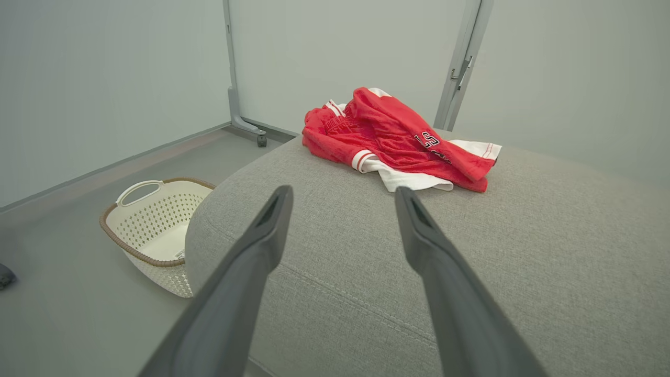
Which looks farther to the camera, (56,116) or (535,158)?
(56,116)

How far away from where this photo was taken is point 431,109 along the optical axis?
2.677 ft

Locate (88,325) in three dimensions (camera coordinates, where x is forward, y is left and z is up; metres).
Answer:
(0.455, 0.465, -0.274)

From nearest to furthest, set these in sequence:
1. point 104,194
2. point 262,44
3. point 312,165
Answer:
1. point 312,165
2. point 104,194
3. point 262,44

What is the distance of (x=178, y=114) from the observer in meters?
0.947

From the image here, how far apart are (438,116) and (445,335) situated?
85.0cm

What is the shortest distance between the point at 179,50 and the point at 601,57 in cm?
123.0

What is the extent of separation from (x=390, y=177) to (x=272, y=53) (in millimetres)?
893

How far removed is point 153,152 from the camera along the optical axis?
946 millimetres

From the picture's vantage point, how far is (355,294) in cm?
24.5

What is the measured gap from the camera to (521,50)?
2.139 feet

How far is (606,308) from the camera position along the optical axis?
0.687 feet

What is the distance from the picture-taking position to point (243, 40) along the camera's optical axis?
3.352 feet

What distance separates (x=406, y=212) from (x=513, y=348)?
46 millimetres

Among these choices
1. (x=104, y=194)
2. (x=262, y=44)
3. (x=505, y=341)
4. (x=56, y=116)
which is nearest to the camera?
(x=505, y=341)

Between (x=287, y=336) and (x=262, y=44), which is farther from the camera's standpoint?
(x=262, y=44)

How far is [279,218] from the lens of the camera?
0.084m

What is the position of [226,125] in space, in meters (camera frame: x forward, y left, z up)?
(1.188, 0.501, 0.259)

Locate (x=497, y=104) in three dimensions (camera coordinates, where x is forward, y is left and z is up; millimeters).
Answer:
(733, -475, 223)

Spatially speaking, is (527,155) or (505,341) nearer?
(505,341)

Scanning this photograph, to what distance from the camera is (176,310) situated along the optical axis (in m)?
0.498

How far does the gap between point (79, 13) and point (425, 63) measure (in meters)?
0.932

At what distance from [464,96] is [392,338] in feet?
2.470
